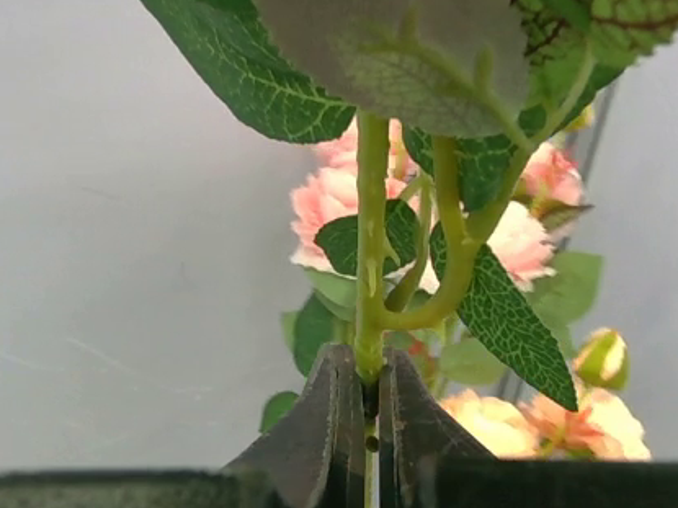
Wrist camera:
How far into the scene is the surface at <677, 66>, counting from the camera?
[1] 50.9 cm
[2] 76.3 cm
1

Roughly how far is the surface at <443, 151> from the surface at <677, 66> in the actual scene?
[1] 76.0 cm
[2] 50.6 cm
[3] 114.2 cm
2

Estimate how far from the lens the surface at <443, 151> is.
[1] 9.8 cm
[2] 6.9 cm
1

Please tell me the depth of the surface at <154, 363> as seen from the camera.
[1] 31.3 cm
[2] 44.2 cm
2

How far off is the surface at <347, 175> from the surface at <293, 131>?
[1] 22.3 cm
[2] 35.0 cm
[3] 54.9 cm
1

which one closer to camera, the surface at <293, 131> or the surface at <637, 350>?
[1] the surface at <637, 350>
[2] the surface at <293, 131>
2

Work out how far the surface at <637, 350> is from the surface at <247, 352>.
[1] 13.4 cm
[2] 68.4 cm
[3] 39.8 cm
[4] 23.1 cm
3

